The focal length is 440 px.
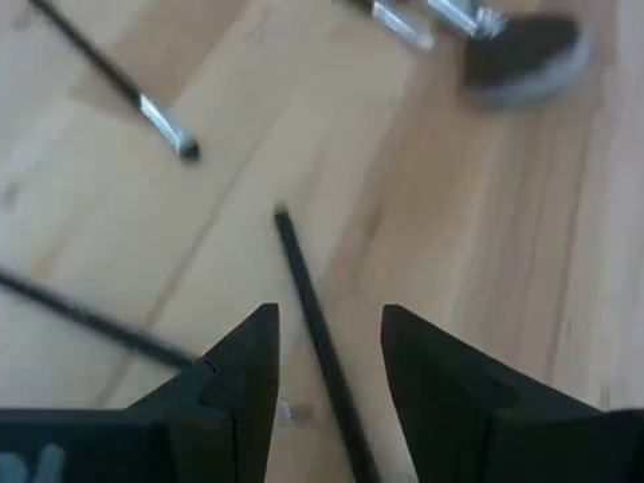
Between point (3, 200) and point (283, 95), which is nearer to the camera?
point (3, 200)

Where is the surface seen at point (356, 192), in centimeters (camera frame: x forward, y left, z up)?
(16.7, -1.3, 1.9)

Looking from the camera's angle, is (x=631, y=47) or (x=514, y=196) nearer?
(x=514, y=196)

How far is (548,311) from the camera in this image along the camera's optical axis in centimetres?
15.0

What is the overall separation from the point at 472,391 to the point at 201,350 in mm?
93

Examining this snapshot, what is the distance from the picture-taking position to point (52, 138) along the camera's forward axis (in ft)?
0.56

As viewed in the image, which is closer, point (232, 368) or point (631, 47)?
point (232, 368)

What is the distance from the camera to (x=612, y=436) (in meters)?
0.04

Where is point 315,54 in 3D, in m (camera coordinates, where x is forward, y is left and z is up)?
(0.202, 0.003, 0.087)

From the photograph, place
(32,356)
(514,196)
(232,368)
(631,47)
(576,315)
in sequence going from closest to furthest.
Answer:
(232,368) < (32,356) < (576,315) < (514,196) < (631,47)

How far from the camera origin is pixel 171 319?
13.9 cm

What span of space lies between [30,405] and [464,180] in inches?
6.64

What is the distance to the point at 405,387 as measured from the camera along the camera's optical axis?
9.0 cm

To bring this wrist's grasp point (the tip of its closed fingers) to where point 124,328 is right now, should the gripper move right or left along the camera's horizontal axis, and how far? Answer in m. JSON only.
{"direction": "left", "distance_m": 0.066}

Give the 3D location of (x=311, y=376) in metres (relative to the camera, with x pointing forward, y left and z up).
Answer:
(0.135, 0.003, -0.042)

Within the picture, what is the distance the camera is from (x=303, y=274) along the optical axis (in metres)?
0.15

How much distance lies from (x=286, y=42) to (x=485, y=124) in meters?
0.10

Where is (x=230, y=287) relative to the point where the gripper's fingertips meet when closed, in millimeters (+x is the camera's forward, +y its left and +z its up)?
(36, 34, 3)

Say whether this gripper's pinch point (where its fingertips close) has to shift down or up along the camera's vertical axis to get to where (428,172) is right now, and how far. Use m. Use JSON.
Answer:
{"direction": "up", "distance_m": 0.046}

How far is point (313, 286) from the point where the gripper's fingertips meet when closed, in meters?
0.04

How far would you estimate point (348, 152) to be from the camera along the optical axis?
0.18m

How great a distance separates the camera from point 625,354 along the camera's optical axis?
145mm

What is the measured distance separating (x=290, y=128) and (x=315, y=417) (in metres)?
0.11

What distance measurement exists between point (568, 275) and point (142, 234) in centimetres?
15.1

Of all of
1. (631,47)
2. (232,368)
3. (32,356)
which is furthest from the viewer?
(631,47)

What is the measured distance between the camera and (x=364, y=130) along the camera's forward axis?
7.16 inches

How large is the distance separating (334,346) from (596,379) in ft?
0.27
